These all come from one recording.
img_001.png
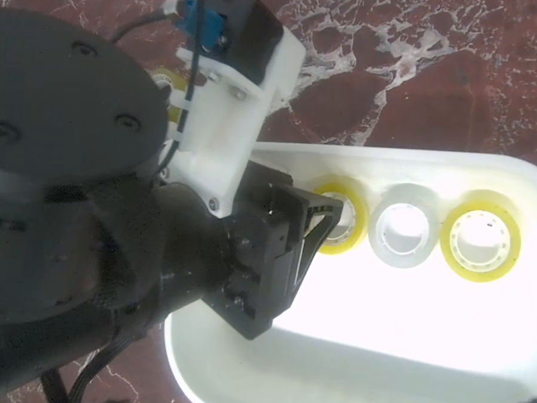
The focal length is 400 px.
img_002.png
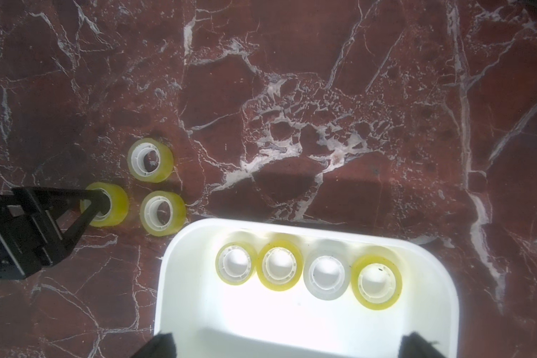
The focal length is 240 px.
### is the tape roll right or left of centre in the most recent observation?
left

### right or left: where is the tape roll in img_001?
right

